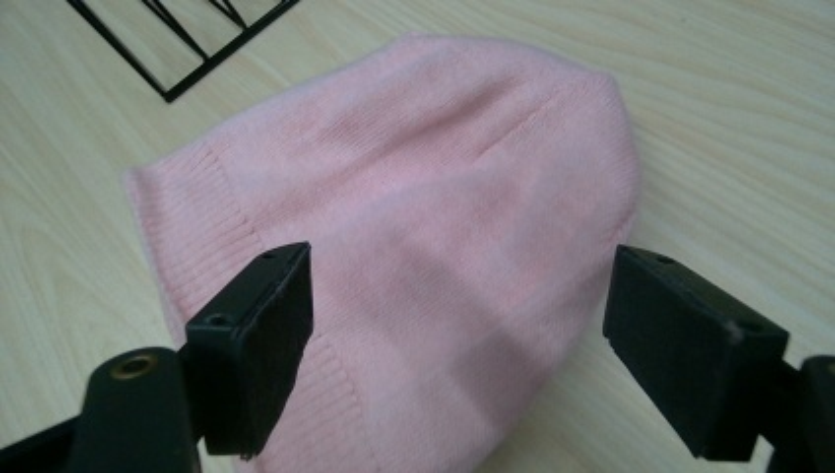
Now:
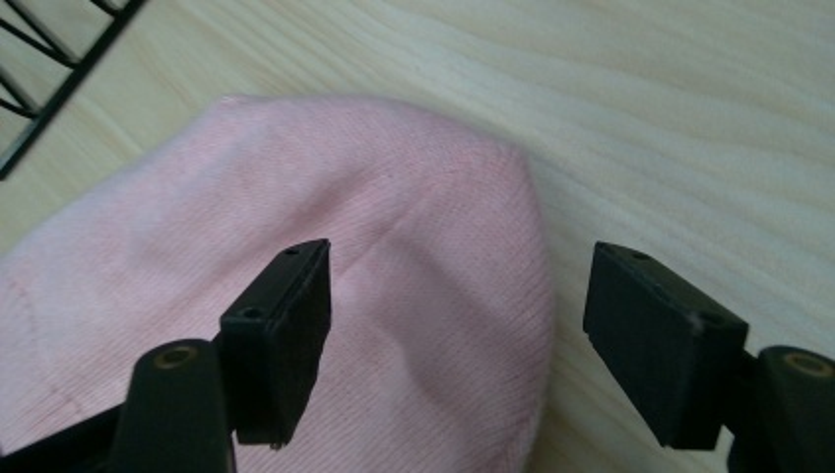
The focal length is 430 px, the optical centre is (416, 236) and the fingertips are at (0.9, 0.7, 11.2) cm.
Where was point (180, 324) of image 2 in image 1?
[345, 187]
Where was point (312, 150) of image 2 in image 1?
[479, 63]
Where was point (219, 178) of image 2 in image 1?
[410, 75]
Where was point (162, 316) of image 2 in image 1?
[335, 177]
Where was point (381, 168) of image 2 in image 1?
[526, 77]
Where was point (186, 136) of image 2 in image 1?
[383, 52]
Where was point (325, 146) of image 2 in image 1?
[489, 62]
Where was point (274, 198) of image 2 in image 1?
[450, 89]
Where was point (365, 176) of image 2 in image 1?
[514, 82]
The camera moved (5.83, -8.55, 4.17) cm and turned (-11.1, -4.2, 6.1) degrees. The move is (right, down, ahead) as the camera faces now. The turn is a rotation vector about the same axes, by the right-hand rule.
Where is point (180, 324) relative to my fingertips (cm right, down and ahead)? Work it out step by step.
Match in image 1: (345, 187)
Lens distortion: small
Corrected for the turn = (345, 187) rotated by (11.1, 4.2, -6.1) degrees = (365, 107)
Disparity in y = 107 - 324 = -217 px
Pixels from centre = 107 - 236 = -129 px
Depth = (focal length × move down - pixels from centre × move ahead) / disparity = (430 × (-8.55) - (-129) × 4.17) / (-217) = (-3676.5 - (-537.93)) / (-217) = -3138.57 / (-217) = 14.5 cm
Right of the camera = (x - centre x) × depth / focal length = (180 - 416) × 14.5 / 430 = -8.0 cm
Down from the camera = (y - centre y) × depth / focal length = (324 - 236) × 14.5 / 430 = 3.0 cm
Offset = (right, down, depth) - fingertips = (-8.0, 3.0, 14.5) - (0.9, 0.7, 11.2) = (-8.9, 2.3, 3.3) cm
Would the fingertips close on that exact spot? no
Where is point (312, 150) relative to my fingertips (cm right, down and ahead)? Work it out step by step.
Match in image 1: (479, 63)
Lens distortion: small
Corrected for the turn = (479, 63) rotated by (11.1, 4.2, -6.1) degrees = (494, -55)
Disparity in y = -55 - 150 = -205 px
Pixels from centre = -55 - 236 = -291 px
Depth = (focal length × move down - pixels from centre × move ahead) / disparity = (430 × (-8.55) - (-291) × 4.17) / (-205) = (-3676.5 - (-1213.47)) / (-205) = -2463.03 / (-205) = 12.0 cm
Right of the camera = (x - centre x) × depth / focal length = (312 - 416) × 12.0 / 430 = -2.9 cm
Down from the camera = (y - centre y) × depth / focal length = (150 - 236) × 12.0 / 430 = -2.4 cm
Offset = (right, down, depth) - fingertips = (-2.9, -2.4, 12.0) - (0.9, 0.7, 11.2) = (-3.8, -3.1, 0.8) cm
Would the fingertips close on that exact spot? no
